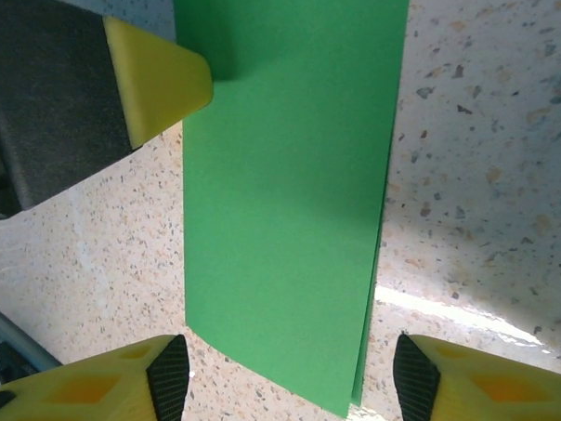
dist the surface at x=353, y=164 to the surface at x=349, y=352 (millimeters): 71
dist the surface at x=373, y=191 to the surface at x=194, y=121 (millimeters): 88
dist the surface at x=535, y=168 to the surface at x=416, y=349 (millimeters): 56
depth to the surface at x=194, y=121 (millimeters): 163
